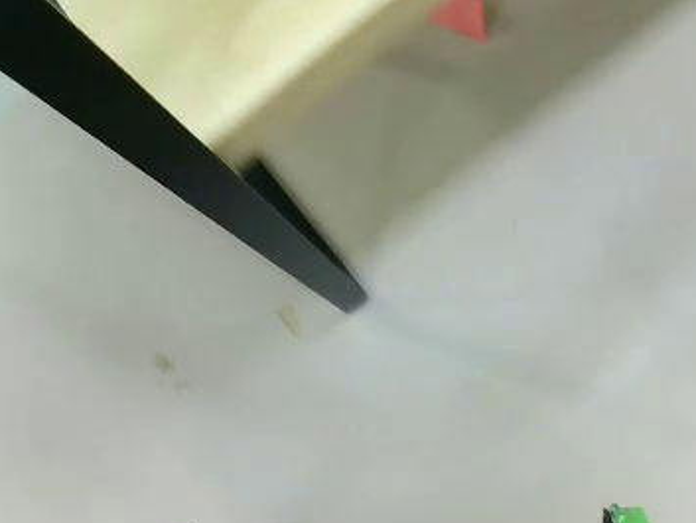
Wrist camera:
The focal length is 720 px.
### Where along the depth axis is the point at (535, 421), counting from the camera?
around 10.4 inches

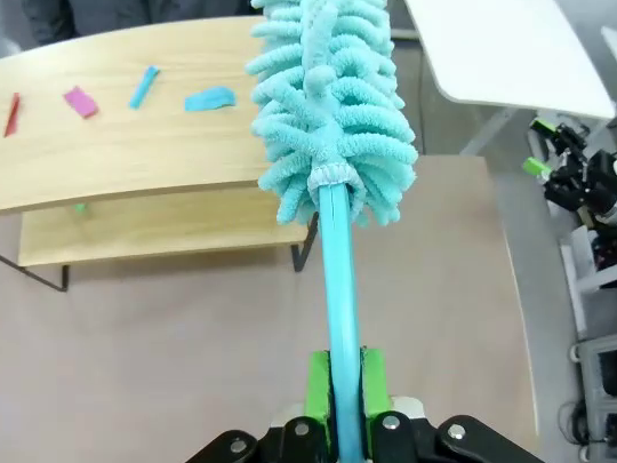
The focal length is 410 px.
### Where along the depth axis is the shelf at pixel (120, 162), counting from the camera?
around 12.9 inches

